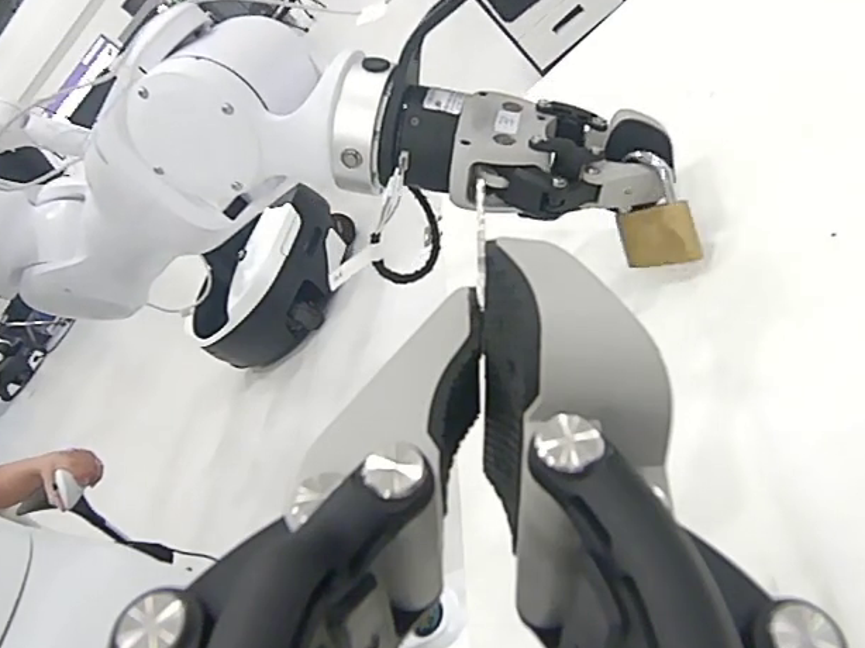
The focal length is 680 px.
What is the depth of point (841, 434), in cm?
25.6
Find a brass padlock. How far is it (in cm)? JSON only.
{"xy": [662, 233], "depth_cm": 36.7}
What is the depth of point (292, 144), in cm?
36.2
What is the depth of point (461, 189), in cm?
36.0
